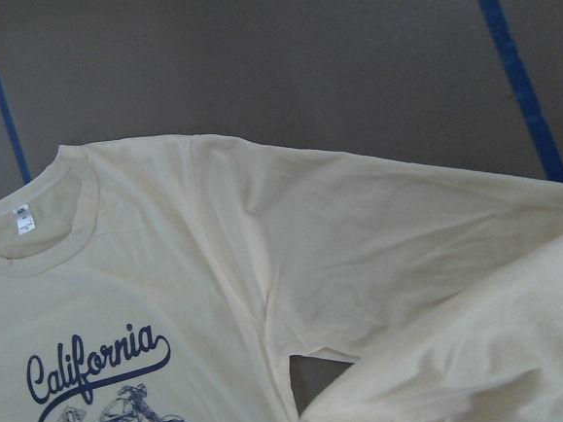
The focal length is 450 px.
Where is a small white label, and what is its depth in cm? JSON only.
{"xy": [23, 214], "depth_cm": 42.7}
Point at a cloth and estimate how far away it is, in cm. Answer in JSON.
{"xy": [135, 297], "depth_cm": 37.6}
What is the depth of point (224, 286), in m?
0.334
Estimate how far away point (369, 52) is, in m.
0.300
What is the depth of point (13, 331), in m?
0.441
